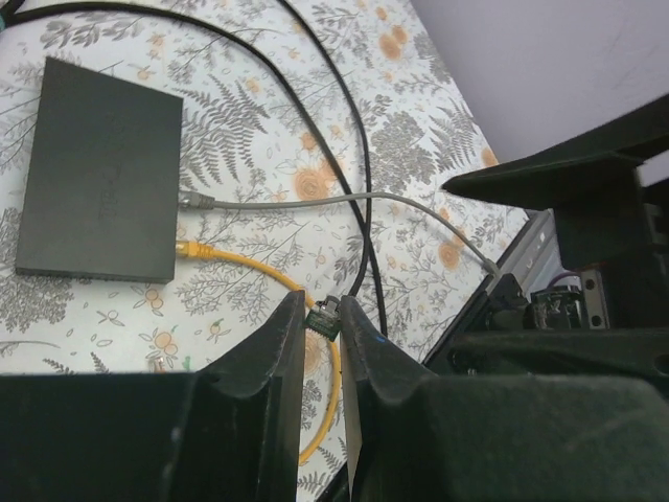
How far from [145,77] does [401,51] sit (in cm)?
38.1

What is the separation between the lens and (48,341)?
0.278m

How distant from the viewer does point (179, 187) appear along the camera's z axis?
0.330 metres

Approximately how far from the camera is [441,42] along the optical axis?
0.672 m

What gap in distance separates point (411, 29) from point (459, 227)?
31.3cm

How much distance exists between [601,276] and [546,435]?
8.86 inches

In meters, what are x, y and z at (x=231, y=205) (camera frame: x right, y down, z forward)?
(-0.085, -0.044, 0.367)

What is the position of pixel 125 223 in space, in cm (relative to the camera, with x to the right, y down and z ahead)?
(-14.8, -2.3, 30.1)

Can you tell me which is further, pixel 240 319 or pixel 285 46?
pixel 285 46

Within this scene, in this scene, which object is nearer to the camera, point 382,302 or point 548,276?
point 382,302

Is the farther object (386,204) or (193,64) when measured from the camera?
(386,204)

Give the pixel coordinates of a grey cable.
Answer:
(314, 201)

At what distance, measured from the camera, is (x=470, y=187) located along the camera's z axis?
8.27 inches

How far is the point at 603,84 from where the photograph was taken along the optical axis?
57.0 cm

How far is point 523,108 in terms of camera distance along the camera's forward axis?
2.128 feet

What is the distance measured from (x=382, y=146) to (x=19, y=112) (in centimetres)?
37.1

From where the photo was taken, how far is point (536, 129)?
653mm

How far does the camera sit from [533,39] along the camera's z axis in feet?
1.944
